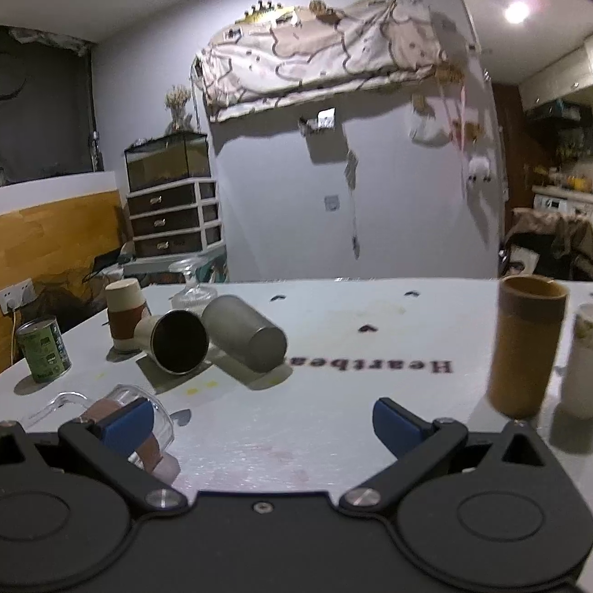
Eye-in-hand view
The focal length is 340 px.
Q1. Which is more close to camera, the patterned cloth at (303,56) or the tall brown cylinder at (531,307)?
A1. tall brown cylinder

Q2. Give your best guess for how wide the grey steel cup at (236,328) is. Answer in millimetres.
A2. 64

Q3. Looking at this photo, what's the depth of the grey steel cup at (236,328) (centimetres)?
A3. 39.7

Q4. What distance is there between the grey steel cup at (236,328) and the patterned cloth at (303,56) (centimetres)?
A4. 114.0

